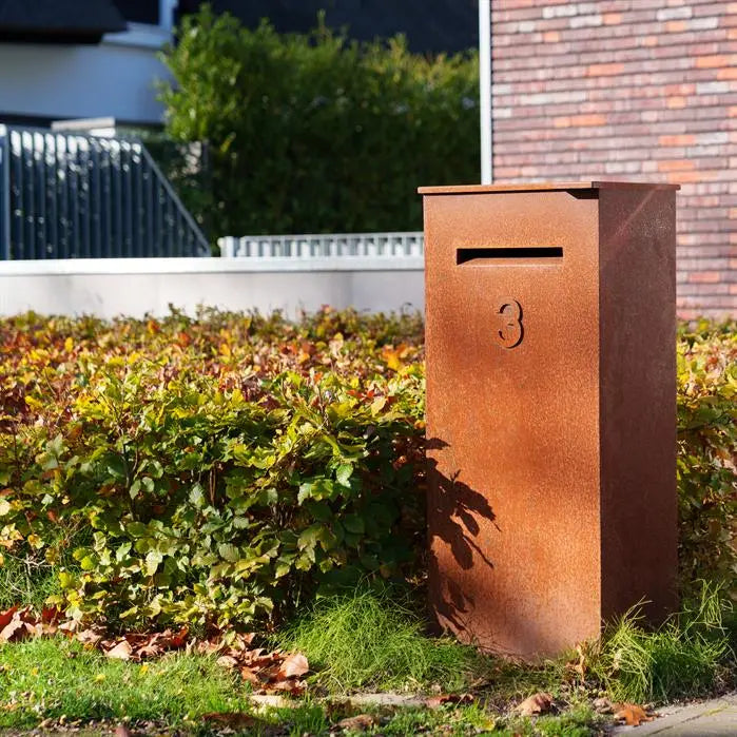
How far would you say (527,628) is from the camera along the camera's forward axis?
4.33 metres

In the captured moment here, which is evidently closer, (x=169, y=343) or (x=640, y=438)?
(x=640, y=438)

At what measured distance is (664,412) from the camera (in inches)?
177

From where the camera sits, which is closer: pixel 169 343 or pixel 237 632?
pixel 237 632

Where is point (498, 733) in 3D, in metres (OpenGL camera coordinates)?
(0.36, -1.01, -3.72)

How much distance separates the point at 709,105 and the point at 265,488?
23.7 ft

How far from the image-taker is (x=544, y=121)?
1120 centimetres

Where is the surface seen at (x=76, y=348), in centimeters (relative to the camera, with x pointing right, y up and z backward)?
(-158, 11, -727)

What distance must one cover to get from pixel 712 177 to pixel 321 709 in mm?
7719

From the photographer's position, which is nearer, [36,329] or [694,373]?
[694,373]

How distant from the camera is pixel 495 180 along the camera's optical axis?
1156 cm

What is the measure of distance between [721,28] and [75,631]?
776 centimetres

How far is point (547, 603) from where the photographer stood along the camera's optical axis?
14.1 feet

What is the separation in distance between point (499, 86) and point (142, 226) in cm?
575

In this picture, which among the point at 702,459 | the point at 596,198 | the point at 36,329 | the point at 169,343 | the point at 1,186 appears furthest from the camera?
the point at 1,186

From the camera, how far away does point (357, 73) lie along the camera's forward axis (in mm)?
19266

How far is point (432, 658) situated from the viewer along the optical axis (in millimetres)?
4320

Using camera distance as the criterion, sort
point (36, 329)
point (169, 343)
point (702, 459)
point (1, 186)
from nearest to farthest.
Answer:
point (702, 459) → point (169, 343) → point (36, 329) → point (1, 186)

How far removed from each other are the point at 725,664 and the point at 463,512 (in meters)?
1.00

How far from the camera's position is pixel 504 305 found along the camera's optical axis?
4.30 meters

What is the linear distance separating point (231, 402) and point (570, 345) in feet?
4.19

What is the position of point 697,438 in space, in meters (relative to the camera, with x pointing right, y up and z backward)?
(1.21, -0.26, -4.94)

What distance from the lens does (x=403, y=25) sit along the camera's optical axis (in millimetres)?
22297
